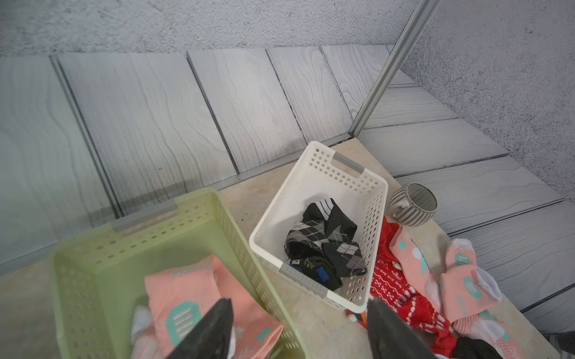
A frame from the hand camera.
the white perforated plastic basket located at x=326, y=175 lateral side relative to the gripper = right
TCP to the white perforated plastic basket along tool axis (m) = 0.401
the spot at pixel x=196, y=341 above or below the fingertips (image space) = below
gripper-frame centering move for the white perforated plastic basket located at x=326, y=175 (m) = right: 0.081; down: 0.108
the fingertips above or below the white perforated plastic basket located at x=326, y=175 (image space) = below
